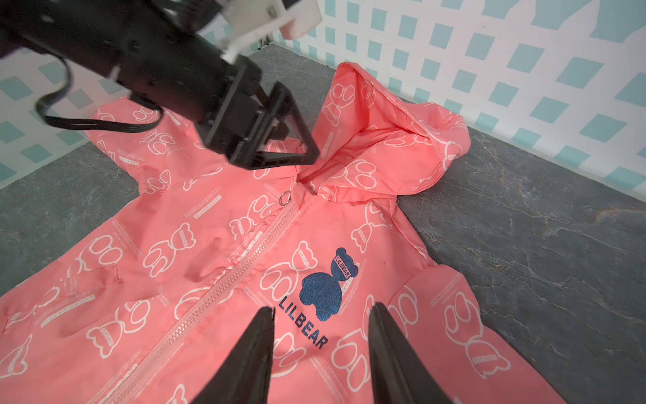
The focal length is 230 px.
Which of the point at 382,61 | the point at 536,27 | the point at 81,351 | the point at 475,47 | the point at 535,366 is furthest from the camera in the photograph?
the point at 382,61

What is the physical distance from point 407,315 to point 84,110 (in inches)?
26.38

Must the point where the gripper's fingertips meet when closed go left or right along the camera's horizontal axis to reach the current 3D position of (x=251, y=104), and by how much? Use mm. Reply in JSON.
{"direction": "left", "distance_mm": 53}

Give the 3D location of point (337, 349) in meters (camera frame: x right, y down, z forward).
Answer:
(0.018, 0.129, 0.205)

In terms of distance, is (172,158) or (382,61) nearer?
(172,158)

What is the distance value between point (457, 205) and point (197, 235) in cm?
34.4

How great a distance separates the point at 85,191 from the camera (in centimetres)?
36.1

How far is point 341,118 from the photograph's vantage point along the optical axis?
343 mm

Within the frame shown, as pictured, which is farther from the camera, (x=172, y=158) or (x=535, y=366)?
(x=172, y=158)

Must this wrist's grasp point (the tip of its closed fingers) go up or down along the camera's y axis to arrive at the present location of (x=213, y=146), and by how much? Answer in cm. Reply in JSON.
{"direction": "up", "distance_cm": 8.7}

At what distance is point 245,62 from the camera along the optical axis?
0.166 meters

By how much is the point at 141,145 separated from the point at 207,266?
0.243m

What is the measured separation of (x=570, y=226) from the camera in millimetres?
274

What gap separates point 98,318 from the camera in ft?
0.792

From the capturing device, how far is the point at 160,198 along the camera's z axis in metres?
0.327

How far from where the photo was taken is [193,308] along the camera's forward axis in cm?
24.1

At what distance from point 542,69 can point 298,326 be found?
447 millimetres

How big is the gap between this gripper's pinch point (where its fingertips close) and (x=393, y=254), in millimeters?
154

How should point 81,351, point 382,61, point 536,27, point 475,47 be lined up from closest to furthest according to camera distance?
point 81,351 < point 536,27 < point 475,47 < point 382,61

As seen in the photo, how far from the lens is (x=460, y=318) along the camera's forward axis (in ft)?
0.673

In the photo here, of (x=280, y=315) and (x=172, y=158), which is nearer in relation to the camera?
(x=280, y=315)

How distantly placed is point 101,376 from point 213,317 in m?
0.106

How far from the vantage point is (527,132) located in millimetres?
361

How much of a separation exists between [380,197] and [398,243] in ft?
0.226

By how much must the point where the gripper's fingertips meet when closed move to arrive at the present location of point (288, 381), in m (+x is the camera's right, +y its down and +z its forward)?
(-0.025, 0.096, 0.097)

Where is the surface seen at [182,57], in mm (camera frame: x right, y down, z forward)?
(-96, -92, 160)

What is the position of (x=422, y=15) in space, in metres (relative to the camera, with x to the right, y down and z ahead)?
(0.172, -0.278, 0.372)
